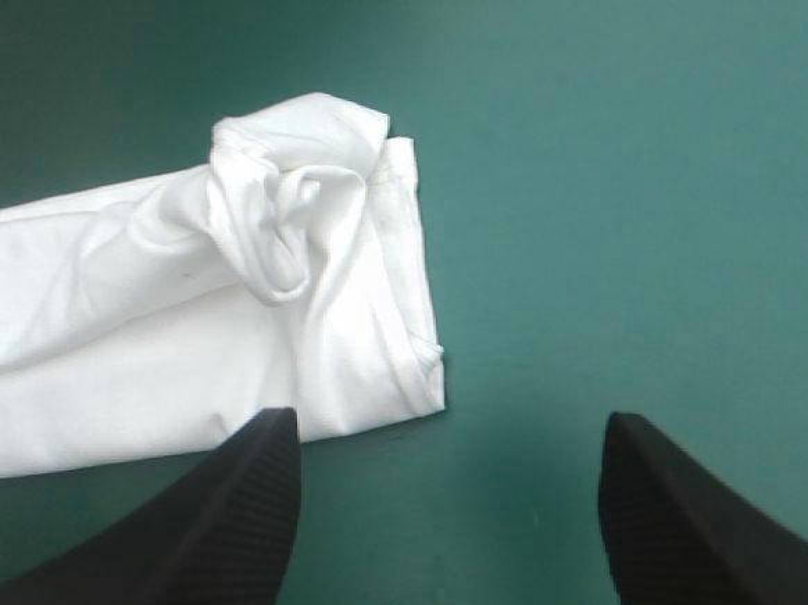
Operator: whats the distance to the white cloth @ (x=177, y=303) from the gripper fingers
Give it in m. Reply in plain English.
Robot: The separation between the fingertips and the white cloth @ (x=177, y=303) measures 0.259m.
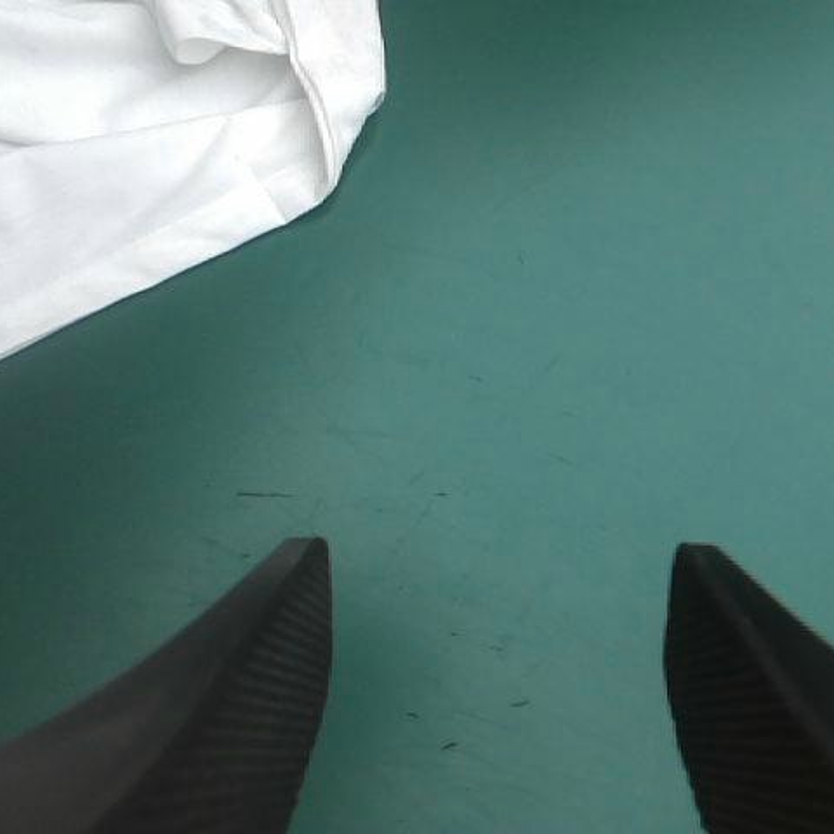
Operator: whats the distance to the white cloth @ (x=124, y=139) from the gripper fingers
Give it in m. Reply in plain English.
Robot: The separation between the fingertips and the white cloth @ (x=124, y=139) measures 0.338m.
